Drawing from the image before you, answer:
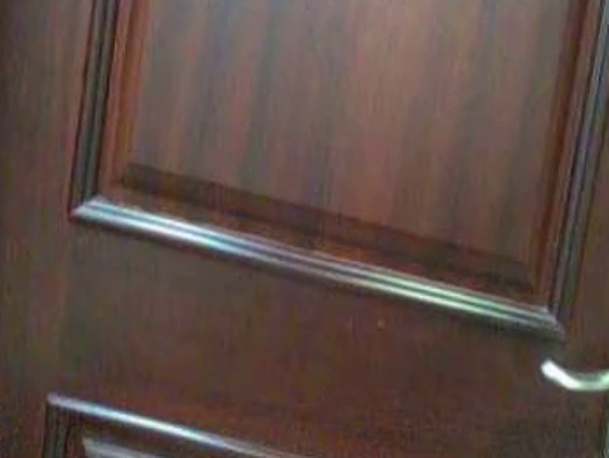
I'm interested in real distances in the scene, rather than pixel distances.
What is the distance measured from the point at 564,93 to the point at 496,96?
0.058 metres

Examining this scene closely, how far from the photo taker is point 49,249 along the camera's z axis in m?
0.509

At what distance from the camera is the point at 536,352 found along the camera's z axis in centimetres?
49.0

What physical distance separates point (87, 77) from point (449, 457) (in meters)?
0.406

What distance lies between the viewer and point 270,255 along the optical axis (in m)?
0.501

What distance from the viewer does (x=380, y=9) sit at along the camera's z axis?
498mm

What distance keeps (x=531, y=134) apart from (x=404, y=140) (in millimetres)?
109

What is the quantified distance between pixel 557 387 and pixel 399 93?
239 millimetres

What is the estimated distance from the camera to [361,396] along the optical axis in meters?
0.497

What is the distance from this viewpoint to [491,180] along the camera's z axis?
1.618 feet

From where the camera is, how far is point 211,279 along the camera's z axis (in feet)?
1.651

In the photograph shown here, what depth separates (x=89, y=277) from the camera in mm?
507

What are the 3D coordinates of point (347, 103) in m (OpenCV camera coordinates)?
(0.037, -0.080, 0.500)

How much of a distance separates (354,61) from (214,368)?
0.236 m

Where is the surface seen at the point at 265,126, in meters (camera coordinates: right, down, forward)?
(-0.034, -0.066, 0.503)

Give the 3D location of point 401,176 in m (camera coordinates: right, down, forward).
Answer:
(0.084, -0.033, 0.497)

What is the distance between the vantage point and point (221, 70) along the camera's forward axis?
19.86 inches

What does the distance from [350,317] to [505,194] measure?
15.7 cm
